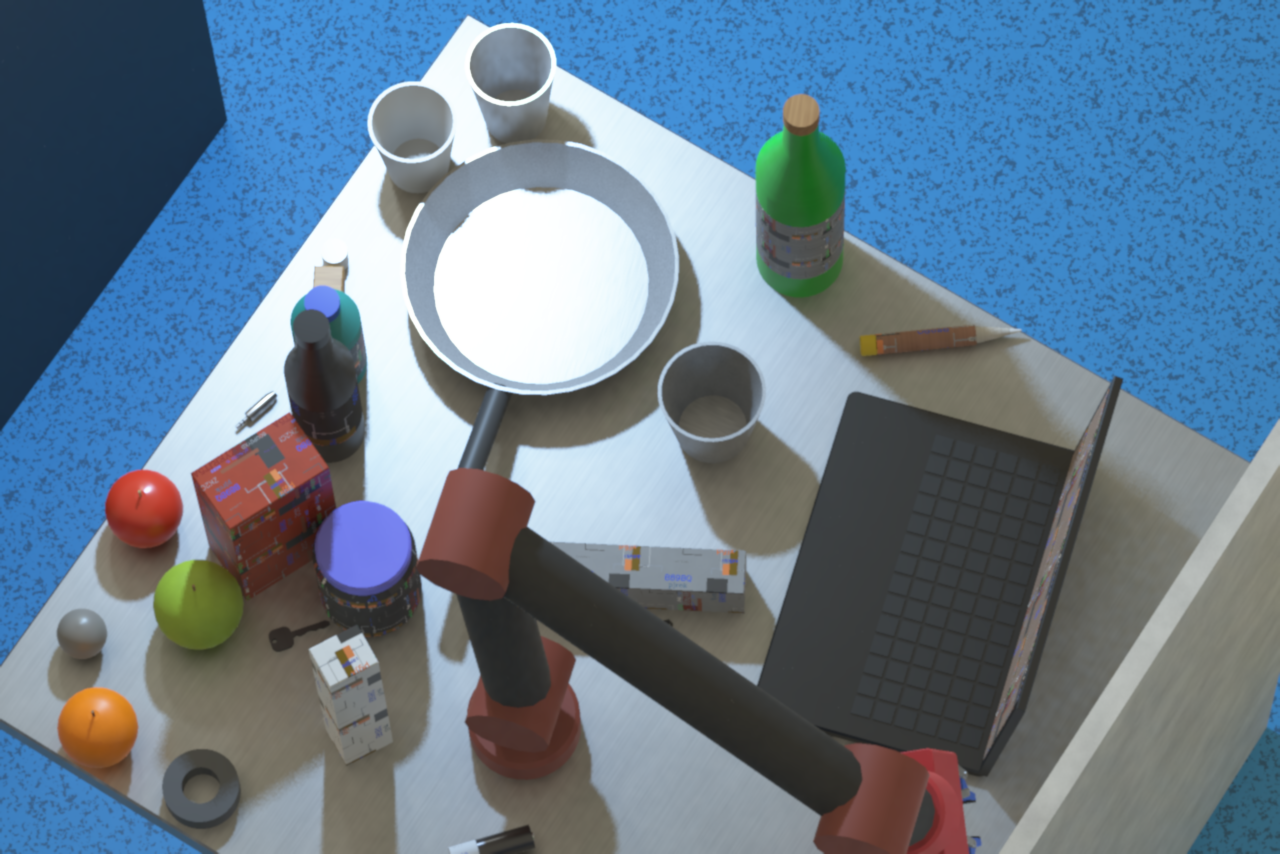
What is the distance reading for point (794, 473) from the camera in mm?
5054

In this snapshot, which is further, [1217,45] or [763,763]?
[1217,45]

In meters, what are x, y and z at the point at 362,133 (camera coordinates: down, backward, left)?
(-0.292, -5.863, 0.276)

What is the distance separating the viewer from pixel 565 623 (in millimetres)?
4562

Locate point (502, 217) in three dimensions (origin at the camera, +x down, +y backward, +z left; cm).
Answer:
(-18.3, -514.5, 12.0)

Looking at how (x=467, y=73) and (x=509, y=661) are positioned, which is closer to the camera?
(x=509, y=661)

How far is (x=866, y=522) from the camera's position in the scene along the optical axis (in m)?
5.02

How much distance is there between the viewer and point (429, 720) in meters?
4.98

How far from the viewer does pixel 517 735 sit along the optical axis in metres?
4.87

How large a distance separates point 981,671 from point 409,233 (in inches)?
24.66

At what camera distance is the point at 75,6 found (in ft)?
17.46

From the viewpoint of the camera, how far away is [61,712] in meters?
4.94

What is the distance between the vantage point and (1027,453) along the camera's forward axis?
16.547 feet

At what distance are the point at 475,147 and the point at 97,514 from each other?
74.0 centimetres

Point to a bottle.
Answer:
[800, 204]

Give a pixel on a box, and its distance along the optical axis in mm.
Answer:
(265, 504), 4870 mm

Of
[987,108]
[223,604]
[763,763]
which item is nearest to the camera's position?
[763,763]

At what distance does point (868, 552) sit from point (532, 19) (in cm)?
107.5

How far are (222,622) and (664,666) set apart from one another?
53.5 centimetres
